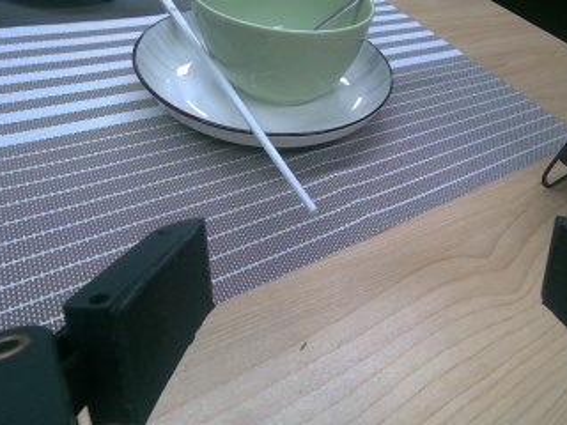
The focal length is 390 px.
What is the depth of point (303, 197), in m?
0.18
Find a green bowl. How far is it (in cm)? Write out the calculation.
Location: (284, 61)
Opposite edges: (211, 52), (357, 52)
Apparent span = 357 − 211 = 146 px
Real span ≈ 9.2 cm
Depth = focal length × real span ÷ apparent span = 390 × 9.2 ÷ 146 = 24.6 cm
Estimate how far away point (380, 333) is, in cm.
18.4
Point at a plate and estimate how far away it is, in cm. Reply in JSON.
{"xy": [179, 89], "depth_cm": 26.8}
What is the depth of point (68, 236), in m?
0.19
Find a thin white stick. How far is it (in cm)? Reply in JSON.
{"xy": [256, 128], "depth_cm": 21.0}
